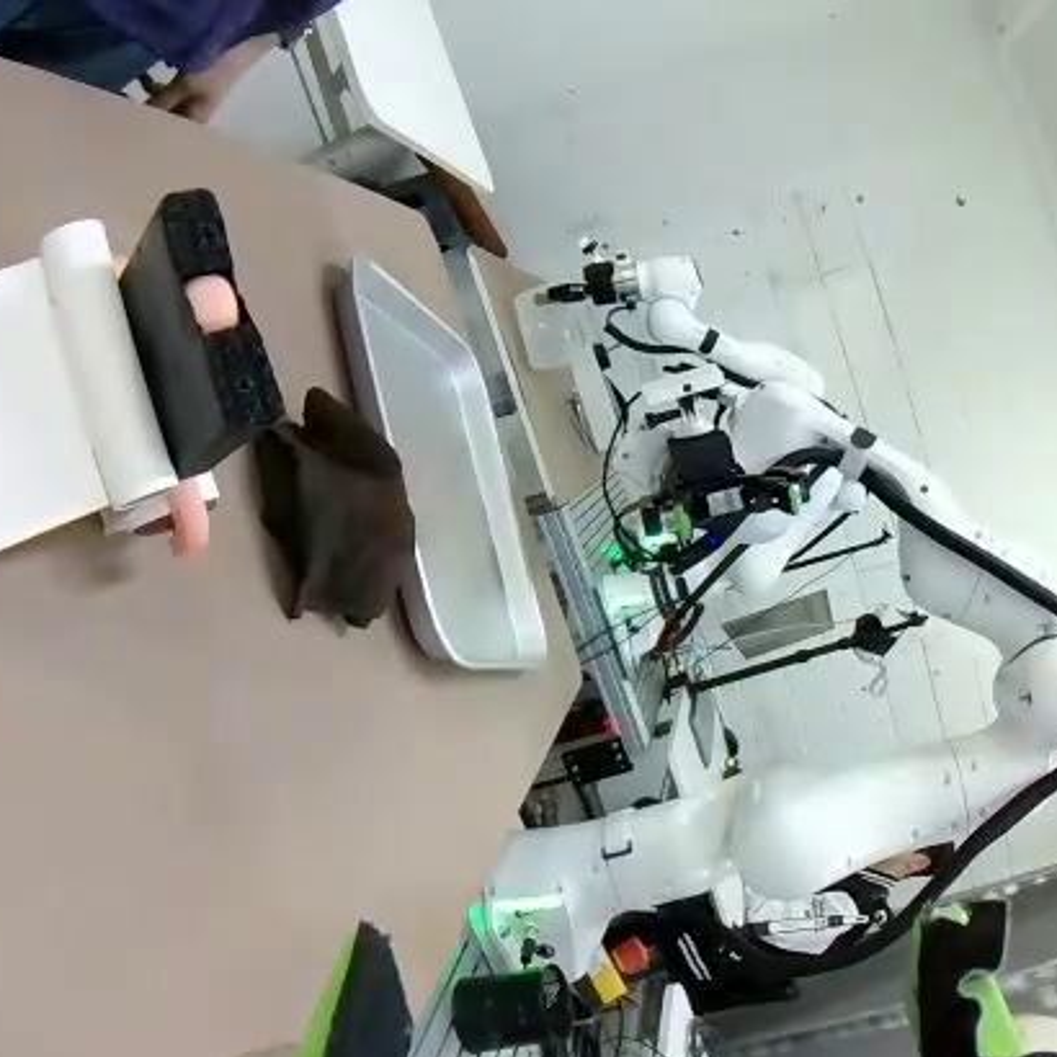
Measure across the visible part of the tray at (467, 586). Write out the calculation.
True size ≈ 36.3 cm
Edges: (393, 280), (486, 668)
Apparent size = √((486 − 393)² + (668 − 280)²) = 399 px
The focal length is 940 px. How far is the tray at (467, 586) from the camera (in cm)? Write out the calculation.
Depth = focal length × true size / apparent size = 940 × 36.3 / 399 = 85.5 cm
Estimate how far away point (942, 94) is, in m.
3.29
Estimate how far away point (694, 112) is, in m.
3.52
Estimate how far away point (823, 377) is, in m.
3.76
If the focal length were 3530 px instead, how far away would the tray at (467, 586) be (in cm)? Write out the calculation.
Depth = focal length × true size / apparent size = 3530 × 36.3 / 399 = 321.2 cm
